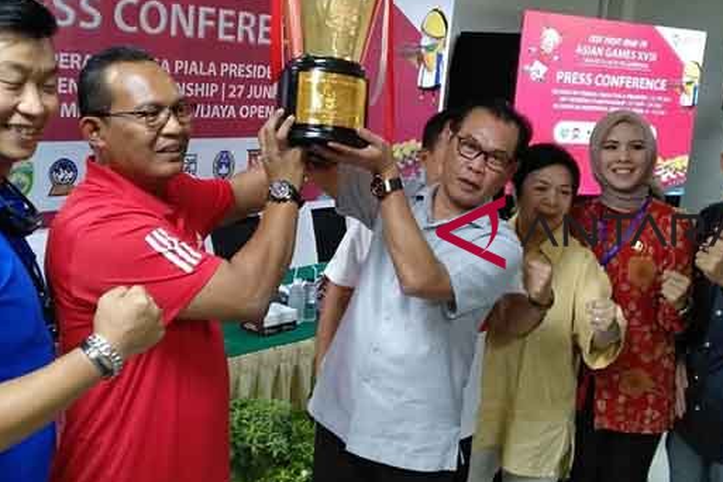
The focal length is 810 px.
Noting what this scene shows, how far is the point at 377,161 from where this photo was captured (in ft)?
4.67

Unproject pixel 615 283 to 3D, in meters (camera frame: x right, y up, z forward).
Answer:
(0.65, -0.11, 2.04)

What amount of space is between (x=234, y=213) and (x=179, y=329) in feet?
1.29

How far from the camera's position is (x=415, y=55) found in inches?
180

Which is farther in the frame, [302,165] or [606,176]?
[606,176]

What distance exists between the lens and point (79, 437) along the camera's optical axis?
1.22 metres

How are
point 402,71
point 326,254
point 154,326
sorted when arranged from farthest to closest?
point 402,71 → point 326,254 → point 154,326

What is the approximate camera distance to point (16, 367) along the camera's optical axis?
1058 millimetres

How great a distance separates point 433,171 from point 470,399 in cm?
55

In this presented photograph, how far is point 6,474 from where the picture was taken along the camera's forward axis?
1.09 metres

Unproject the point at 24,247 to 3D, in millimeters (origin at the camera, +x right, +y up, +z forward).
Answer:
(-457, -8, 1128)

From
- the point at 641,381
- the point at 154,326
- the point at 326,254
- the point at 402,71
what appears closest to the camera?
the point at 154,326

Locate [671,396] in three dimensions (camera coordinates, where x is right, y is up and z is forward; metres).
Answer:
(0.79, -0.40, 2.03)

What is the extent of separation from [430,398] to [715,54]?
6883mm

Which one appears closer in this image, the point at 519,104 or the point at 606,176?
the point at 606,176

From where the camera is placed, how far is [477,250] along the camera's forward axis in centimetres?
159

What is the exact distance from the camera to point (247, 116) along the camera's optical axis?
3.79 metres

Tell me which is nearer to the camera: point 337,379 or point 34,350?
point 34,350

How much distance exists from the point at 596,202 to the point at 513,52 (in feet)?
12.4

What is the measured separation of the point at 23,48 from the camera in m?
1.03

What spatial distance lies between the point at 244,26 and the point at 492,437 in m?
2.31

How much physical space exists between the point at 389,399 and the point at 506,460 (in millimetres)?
664

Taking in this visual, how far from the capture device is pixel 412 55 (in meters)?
4.56
